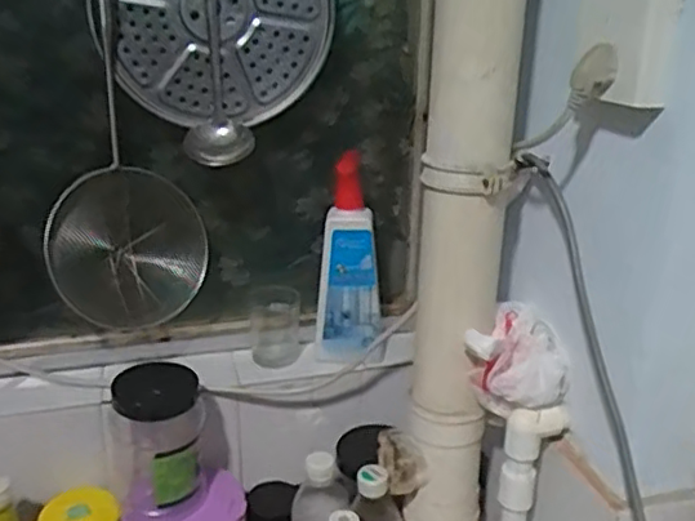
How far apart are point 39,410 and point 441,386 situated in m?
0.437

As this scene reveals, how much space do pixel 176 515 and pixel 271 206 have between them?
35.5 centimetres

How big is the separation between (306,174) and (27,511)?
18.91 inches

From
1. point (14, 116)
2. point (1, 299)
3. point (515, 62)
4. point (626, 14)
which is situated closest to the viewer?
point (626, 14)

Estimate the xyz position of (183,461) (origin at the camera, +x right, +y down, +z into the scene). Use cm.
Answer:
(-16.6, 20.3, 75.2)

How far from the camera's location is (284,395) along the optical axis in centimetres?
85.4

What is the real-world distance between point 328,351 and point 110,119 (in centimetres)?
35.5

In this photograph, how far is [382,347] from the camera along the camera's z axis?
0.880 m

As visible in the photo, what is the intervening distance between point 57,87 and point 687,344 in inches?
25.62

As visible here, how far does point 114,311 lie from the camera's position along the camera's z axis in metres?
0.871

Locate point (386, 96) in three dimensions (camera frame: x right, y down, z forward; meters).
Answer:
(0.045, -0.192, 0.866)

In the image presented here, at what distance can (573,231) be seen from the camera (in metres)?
0.661

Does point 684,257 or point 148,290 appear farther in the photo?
point 148,290

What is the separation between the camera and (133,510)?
31.30 inches

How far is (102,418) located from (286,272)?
0.887 ft

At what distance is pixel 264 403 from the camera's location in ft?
2.801

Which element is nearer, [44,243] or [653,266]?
[653,266]

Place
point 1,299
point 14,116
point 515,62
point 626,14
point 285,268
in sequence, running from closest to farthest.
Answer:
1. point 626,14
2. point 515,62
3. point 14,116
4. point 1,299
5. point 285,268

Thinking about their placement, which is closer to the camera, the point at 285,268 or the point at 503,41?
the point at 503,41

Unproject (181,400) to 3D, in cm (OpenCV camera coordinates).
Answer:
(-16.6, 14.0, 74.2)

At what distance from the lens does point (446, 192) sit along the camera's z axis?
659 millimetres

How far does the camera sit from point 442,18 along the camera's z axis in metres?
0.612

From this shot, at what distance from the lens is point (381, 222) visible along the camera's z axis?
934 millimetres
